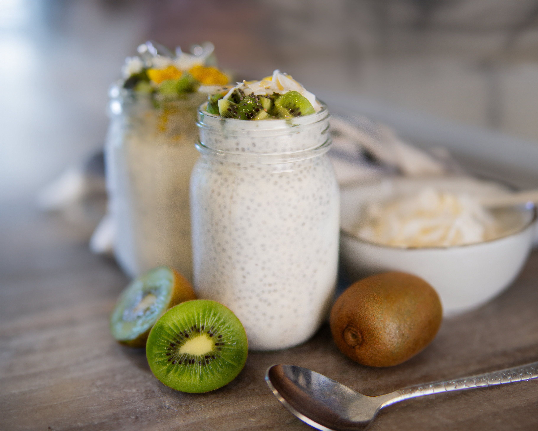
### Could you tell me how long the mason jar with chia pudding seen at 266,220 is in the real world in meters?
About 0.138 m.

### How far does the shredded coconut in bowl extend at its longest in meters?
About 0.082 m.

### Judging by the image, how wide do you think the green kiwi slice seen at 197,347 is in meters?
About 0.051 m.

### Camera-to-whole brown kiwi seen at 386,318 range in meters?
About 0.377 m.

### how wide would u say the mason jar with chia pudding seen at 266,220 is
[meters]
About 0.076 m.

### Tell me the width of the whole brown kiwi seen at 386,318 in the real world. [meters]
About 0.047 m.

### How far off is the whole brown kiwi seen at 386,318 from the mason jar with chia pudding seen at 266,220 in meters?
About 0.080 m.

